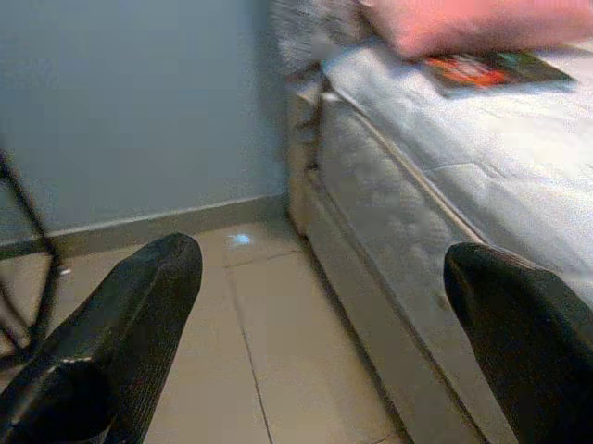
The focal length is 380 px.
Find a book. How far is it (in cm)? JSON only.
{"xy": [458, 74], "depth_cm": 56.1}
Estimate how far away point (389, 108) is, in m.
0.590
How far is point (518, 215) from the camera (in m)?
0.384
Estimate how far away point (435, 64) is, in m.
0.585
